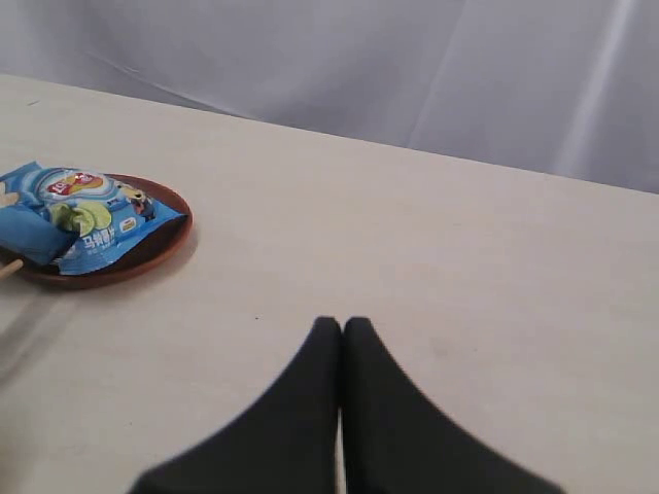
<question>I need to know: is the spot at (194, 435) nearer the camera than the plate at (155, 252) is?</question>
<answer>yes</answer>
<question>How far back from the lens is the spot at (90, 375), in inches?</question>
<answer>12.5 inches</answer>
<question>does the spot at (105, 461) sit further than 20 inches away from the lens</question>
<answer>no</answer>
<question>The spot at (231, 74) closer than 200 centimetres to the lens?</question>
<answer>yes</answer>
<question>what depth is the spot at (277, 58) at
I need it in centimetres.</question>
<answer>90.8 centimetres</answer>
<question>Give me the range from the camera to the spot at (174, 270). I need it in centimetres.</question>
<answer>40.7 centimetres</answer>
